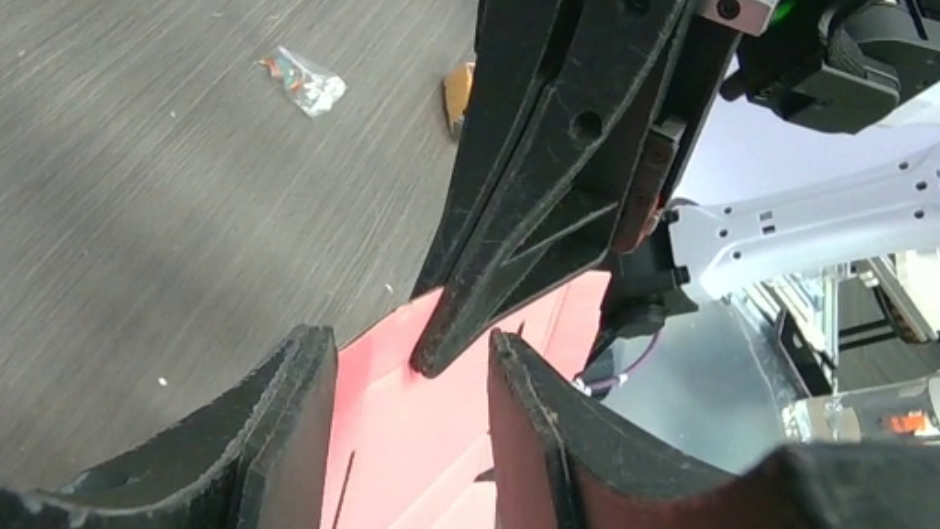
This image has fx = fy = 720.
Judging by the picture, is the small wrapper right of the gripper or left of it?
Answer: Left.
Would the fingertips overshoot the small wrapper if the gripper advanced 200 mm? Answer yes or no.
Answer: No.
